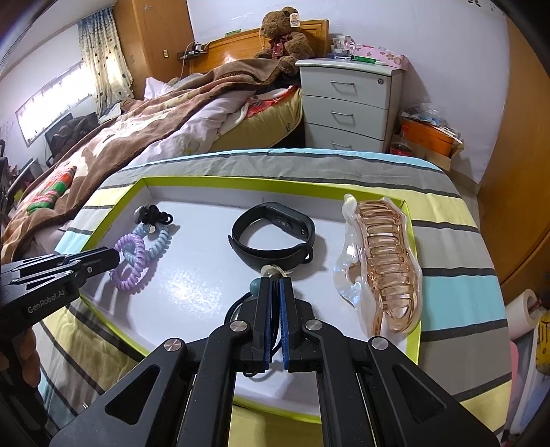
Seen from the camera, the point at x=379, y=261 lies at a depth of 9.8 cm.
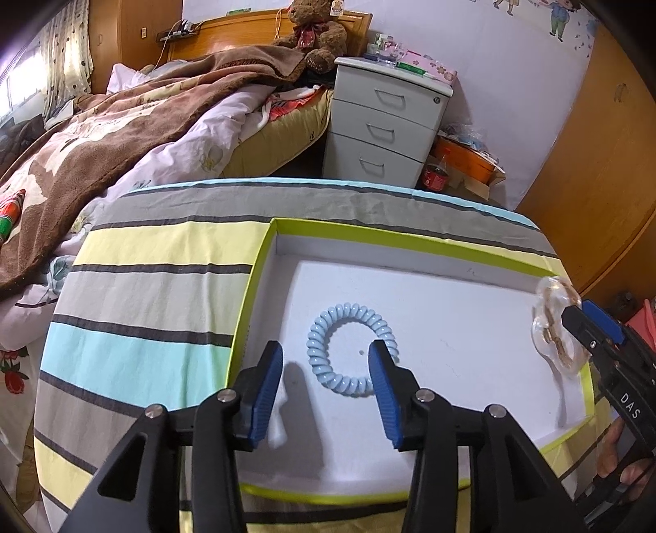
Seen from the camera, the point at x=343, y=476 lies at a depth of 10.3 cm.
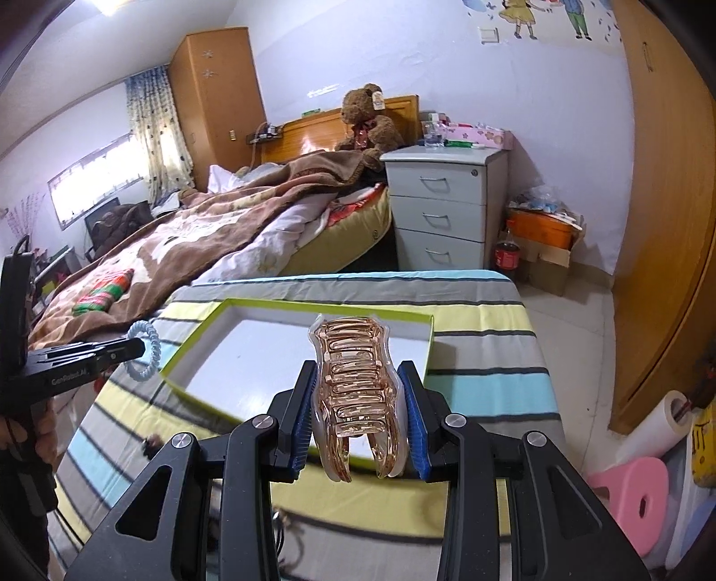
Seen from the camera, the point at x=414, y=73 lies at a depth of 102.9 cm.
